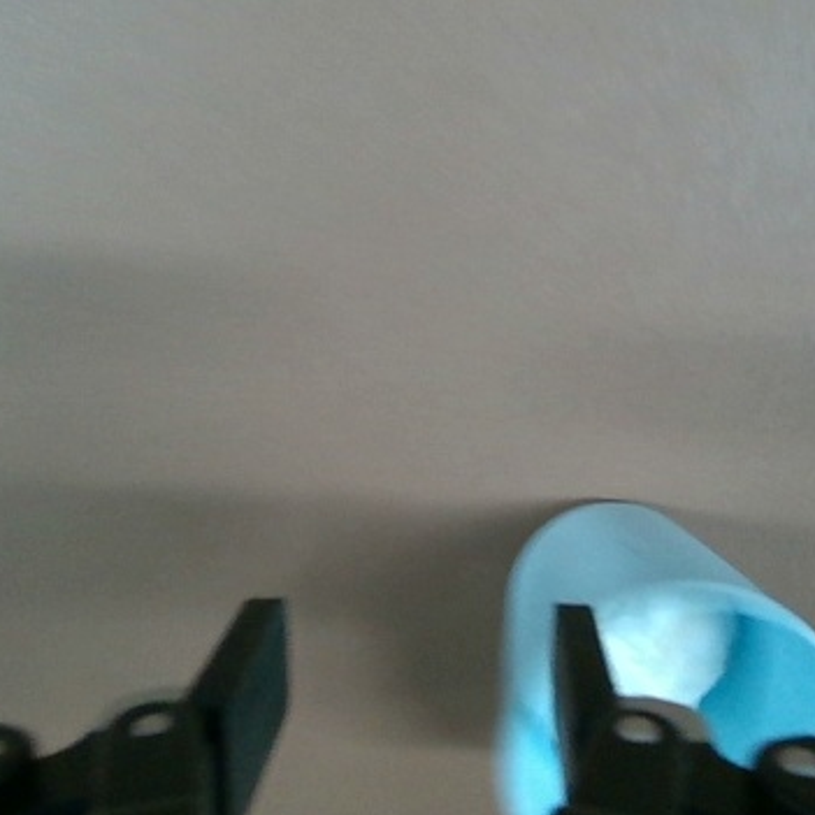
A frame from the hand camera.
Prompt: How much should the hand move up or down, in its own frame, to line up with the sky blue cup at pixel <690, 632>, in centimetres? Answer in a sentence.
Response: You'd move 2.4 centimeters down.

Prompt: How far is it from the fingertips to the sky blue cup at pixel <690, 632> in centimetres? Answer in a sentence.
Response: Distance is 10.7 centimeters.

